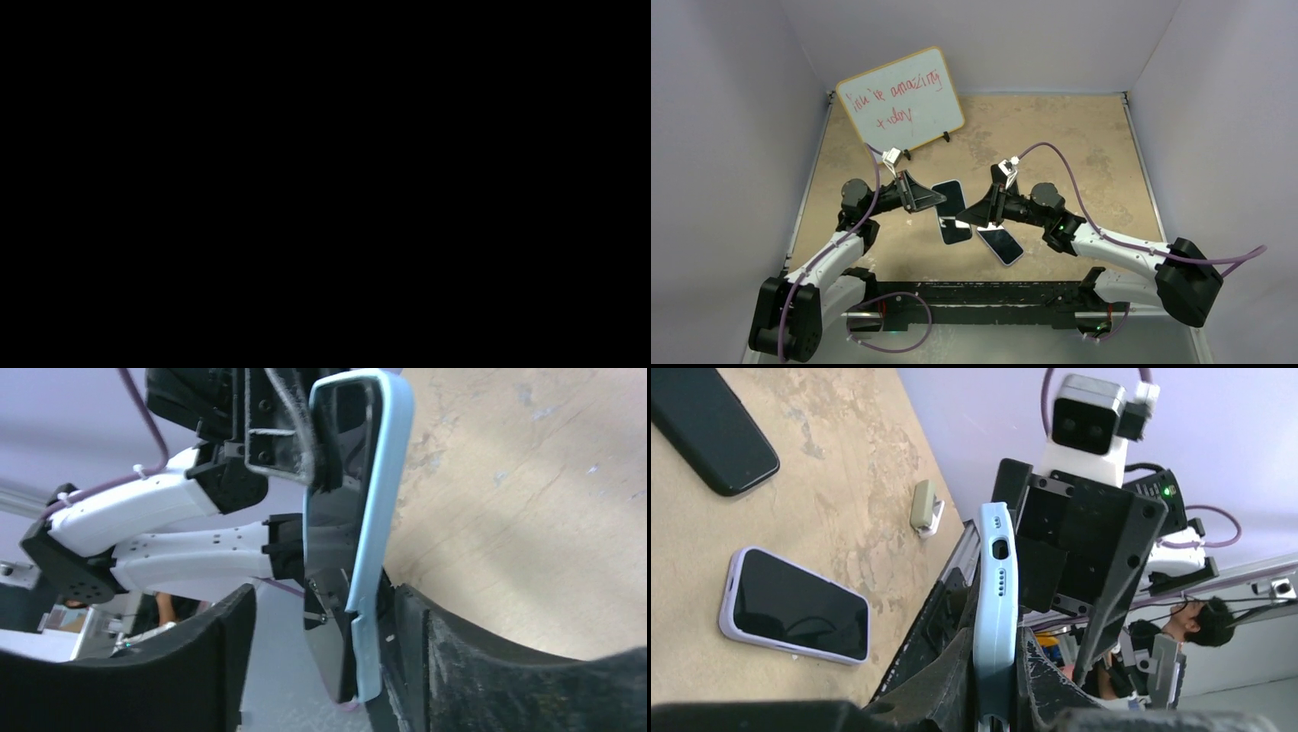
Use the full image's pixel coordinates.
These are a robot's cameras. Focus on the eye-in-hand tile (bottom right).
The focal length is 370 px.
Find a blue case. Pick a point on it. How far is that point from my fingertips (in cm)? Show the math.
Where the fingertips would meet: pixel (998, 634), depth ≈ 14.8 cm
Blue case: pixel (995, 594), depth ≈ 11.3 cm
Forward = object depth - fingertip depth = 11.3 - 14.8 = -3.5 cm
Right of the fingertips ≈ 0.1 cm
Down from the fingertips ≈ -1.8 cm
Distance = √(forward² + right² + down²) = √((-3.5)² + 0.1² + (-1.8)²) = 3.9 cm
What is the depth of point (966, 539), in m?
0.798
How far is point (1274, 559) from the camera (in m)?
0.821
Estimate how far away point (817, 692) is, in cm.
32.7
